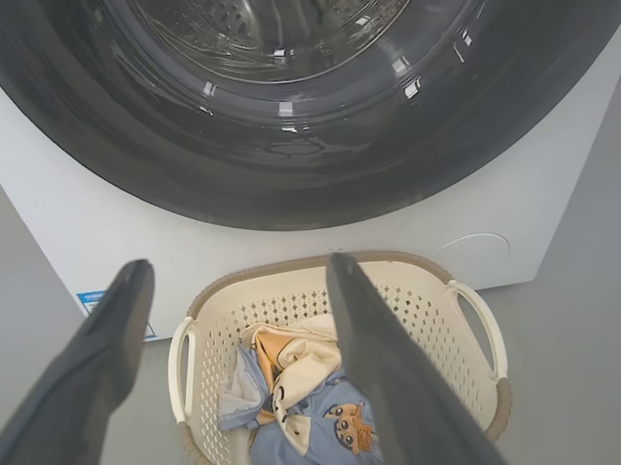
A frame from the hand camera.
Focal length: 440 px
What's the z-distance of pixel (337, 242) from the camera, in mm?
It's roughly 486 millimeters from the lens.
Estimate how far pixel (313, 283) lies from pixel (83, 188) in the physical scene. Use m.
About 0.263 meters.
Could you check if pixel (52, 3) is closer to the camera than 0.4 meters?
yes
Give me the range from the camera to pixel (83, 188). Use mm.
377 millimeters.
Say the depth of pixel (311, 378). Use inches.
I'd estimate 17.7 inches.
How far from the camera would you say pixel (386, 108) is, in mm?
Estimated at 371 millimeters.
